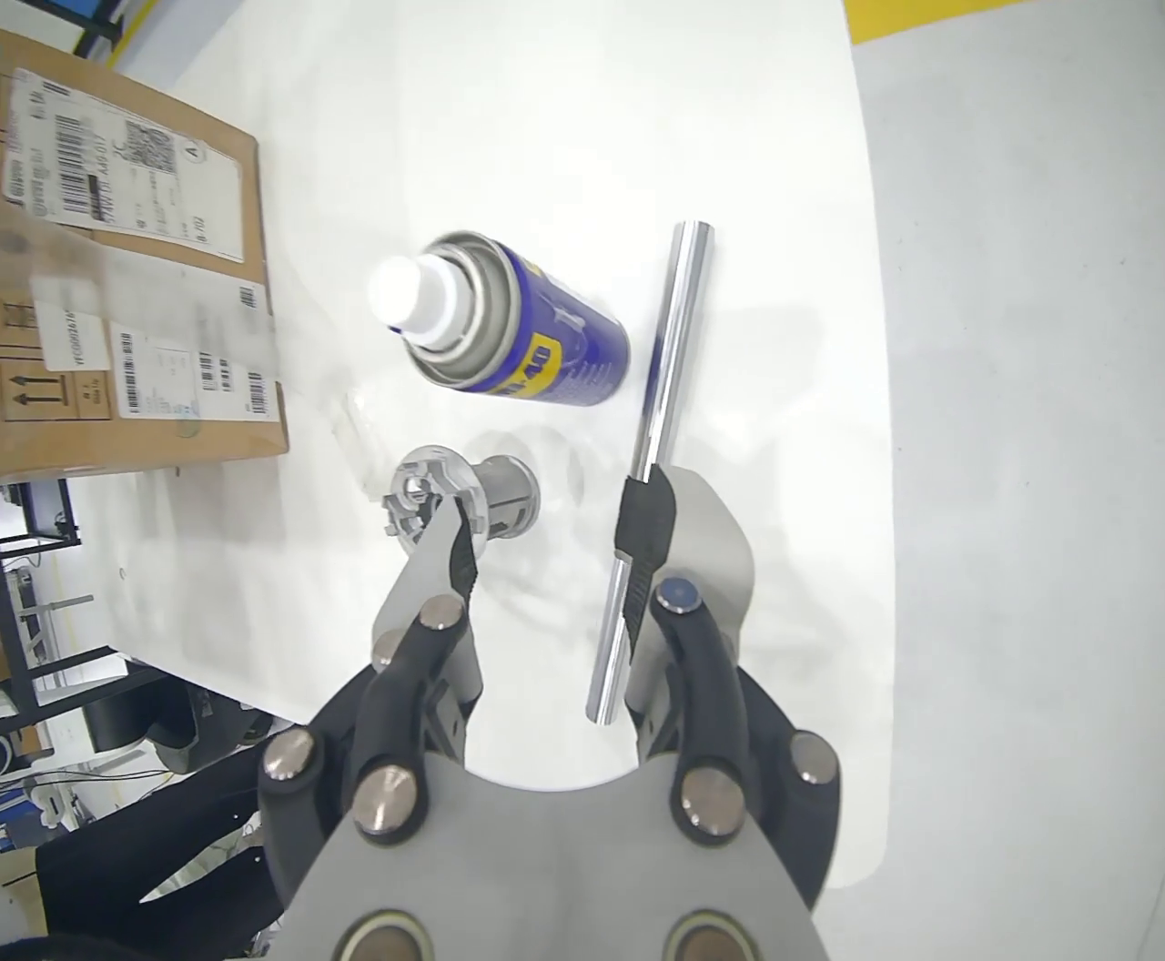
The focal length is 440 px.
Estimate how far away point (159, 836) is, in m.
0.703
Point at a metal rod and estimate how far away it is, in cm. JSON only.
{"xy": [693, 235], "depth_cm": 17.5}
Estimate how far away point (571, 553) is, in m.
0.230
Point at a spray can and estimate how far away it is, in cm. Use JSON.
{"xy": [483, 321], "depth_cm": 11.8}
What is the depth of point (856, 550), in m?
0.170
